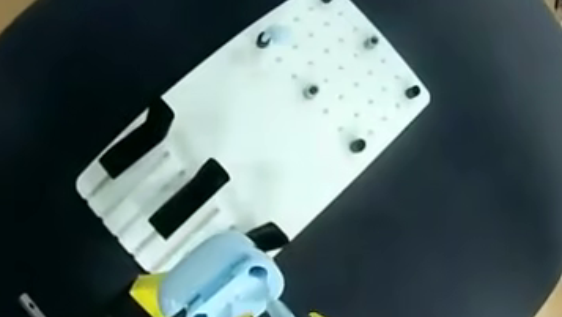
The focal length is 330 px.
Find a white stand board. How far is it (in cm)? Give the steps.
Position in the image: (293, 114)
Endpoints: (193, 71), (317, 214)
Apparent size = √((317 − 193)² + (214 − 71)²) = 189 px
Physical size ≈ 15.9 cm
Distance from the camera = focal length × physical size ÷ apparent size = 330 × 15.9 ÷ 189 = 27.8 cm
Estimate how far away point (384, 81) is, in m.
0.290
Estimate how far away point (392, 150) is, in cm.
29.9
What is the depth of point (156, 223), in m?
0.228
